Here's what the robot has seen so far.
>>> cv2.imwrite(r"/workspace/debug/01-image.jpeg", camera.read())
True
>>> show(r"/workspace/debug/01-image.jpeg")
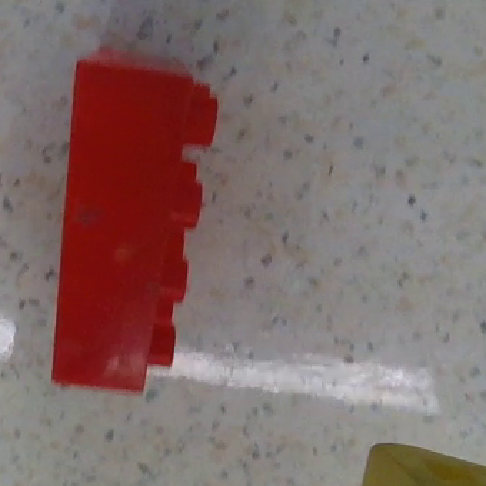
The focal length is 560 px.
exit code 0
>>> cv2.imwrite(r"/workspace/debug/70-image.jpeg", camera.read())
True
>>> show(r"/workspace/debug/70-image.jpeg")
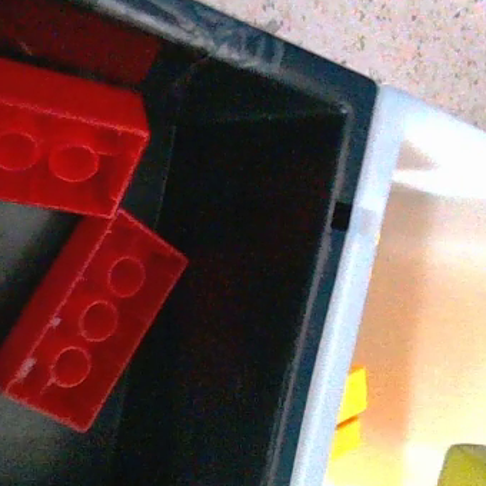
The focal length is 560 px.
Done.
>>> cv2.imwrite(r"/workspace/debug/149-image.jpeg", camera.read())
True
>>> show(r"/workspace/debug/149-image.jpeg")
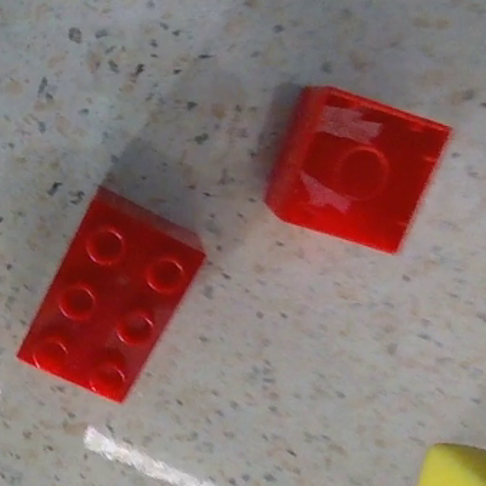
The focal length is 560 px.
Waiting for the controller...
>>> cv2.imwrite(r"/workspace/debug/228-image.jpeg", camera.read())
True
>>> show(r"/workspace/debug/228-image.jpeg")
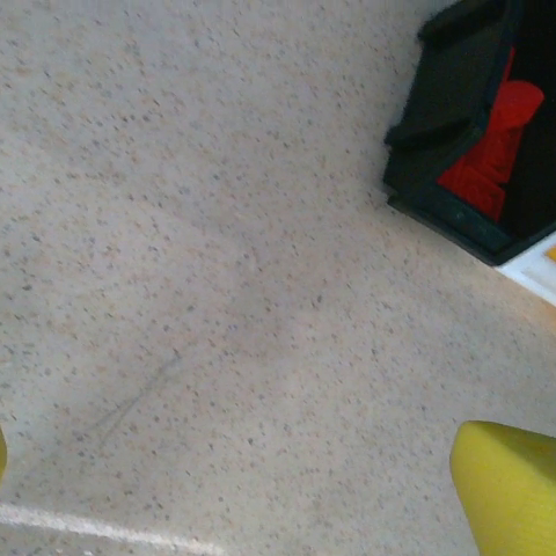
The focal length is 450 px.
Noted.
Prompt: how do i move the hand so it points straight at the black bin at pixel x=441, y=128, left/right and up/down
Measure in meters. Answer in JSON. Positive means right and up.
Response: {"right_m": 0.135, "up_m": 0.028}

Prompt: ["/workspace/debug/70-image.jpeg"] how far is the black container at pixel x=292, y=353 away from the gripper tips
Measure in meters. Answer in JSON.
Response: {"value_m": 0.062}

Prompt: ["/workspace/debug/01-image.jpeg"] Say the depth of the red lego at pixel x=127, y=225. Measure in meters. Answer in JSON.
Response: {"value_m": 0.100}

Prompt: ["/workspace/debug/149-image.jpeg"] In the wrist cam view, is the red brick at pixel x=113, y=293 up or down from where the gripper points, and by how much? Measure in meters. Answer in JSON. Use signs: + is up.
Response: {"up_m": 0.004}

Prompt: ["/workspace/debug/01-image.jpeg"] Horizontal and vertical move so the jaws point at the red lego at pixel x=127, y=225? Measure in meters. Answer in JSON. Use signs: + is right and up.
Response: {"right_m": -0.008, "up_m": 0.034}

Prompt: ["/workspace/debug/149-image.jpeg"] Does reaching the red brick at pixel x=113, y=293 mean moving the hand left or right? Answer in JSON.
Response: {"value": "left"}

